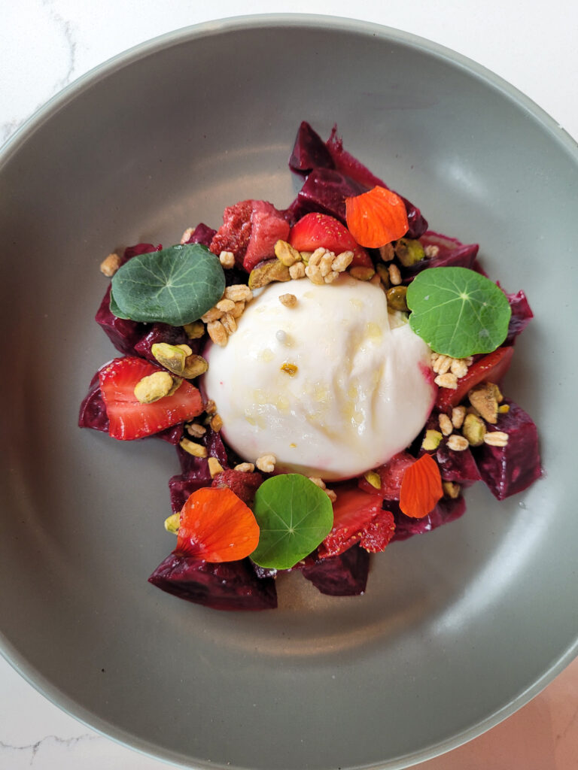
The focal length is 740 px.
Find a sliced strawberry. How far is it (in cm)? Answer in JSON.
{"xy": [138, 412], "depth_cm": 25.2}
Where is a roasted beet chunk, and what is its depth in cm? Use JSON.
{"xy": [215, 583], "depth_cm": 25.1}
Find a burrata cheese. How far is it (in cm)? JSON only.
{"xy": [320, 379], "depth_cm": 24.5}
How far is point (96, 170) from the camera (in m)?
0.26
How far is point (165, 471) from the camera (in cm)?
26.9
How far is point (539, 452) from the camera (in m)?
0.27
